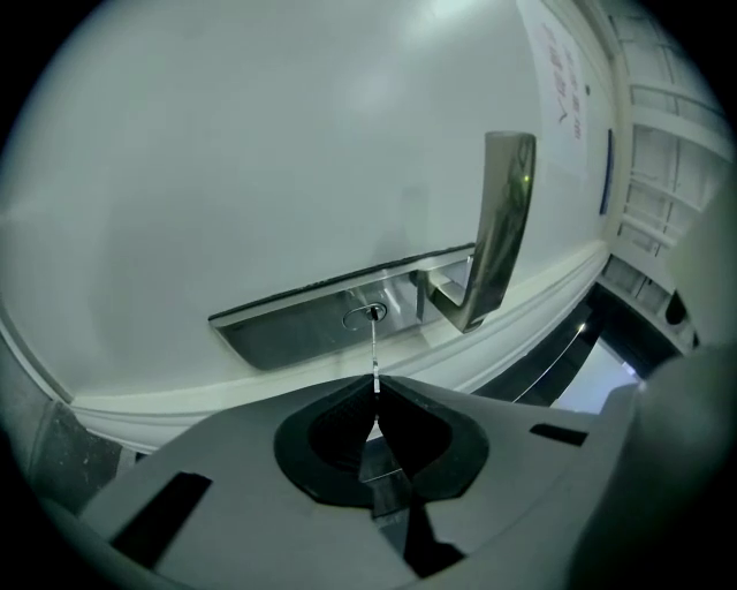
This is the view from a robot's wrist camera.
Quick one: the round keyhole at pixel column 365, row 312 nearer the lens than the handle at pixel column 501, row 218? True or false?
False
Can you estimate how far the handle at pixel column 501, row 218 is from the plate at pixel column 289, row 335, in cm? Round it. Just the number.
17
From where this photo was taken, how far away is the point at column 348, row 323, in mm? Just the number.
150
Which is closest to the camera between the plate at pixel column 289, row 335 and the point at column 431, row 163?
point at column 431, row 163
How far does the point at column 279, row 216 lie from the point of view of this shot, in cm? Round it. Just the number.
10
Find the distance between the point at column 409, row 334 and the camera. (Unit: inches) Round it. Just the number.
7
